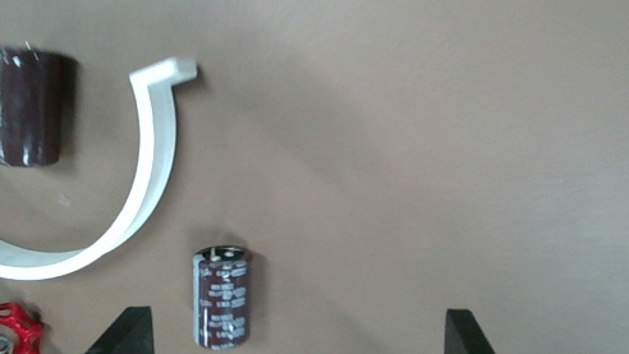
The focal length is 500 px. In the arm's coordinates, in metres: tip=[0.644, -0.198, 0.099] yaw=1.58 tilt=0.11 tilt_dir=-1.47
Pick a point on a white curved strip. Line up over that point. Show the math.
White curved strip: at (155, 169)
Going straight down, the gripper lands at: (332, 245)
Gap right in the picture ≈ -0.089 m
Gap up in the picture ≈ 0.044 m
Picture right, in the arm's axes = (cos(yaw), sin(yaw)) = (cos(1.58), sin(1.58)) = (-0.009, 1.000)
Picture up, in the arm's axes = (-sin(yaw), cos(yaw)) = (-1.000, -0.009)
Move = gap right * picture right + gap up * picture up = -0.089 * (-0.009, 1.000) + 0.044 * (-1.000, -0.009) = (-0.043, -0.089) m
Goal = tip + move = (0.644, -0.198) + (-0.043, -0.089) = (0.601, -0.287) m
Distance to move = sqrt((-0.043)^2 + (-0.089)^2) = 0.099 m
Lined up before the move (within 0.02 m)? 0.099 >= 0.02, so no
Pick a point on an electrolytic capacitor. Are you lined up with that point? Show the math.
Electrolytic capacitor: at (220, 298)
Going straight down, the gripper lands at: (332, 245)
Gap right in the picture ≈ -0.054 m
Gap up in the picture ≈ -0.022 m
Picture right, in the arm's axes = (cos(yaw), sin(yaw)) = (cos(1.58), sin(1.58)) = (-0.009, 1.000)
Picture up, in the arm's axes = (-sin(yaw), cos(yaw)) = (-1.000, -0.009)
Move = gap right * picture right + gap up * picture up = -0.054 * (-0.009, 1.000) + (-0.022) * (-1.000, -0.009) = (0.022, -0.054) m
Goal = tip + move = (0.644, -0.198) + (0.022, -0.054) = (0.666, -0.252) m
Distance to move = sqrt(0.022^2 + (-0.054)^2) = 0.058 m
Lined up (within 0.02 m)? 0.058 >= 0.02, so no
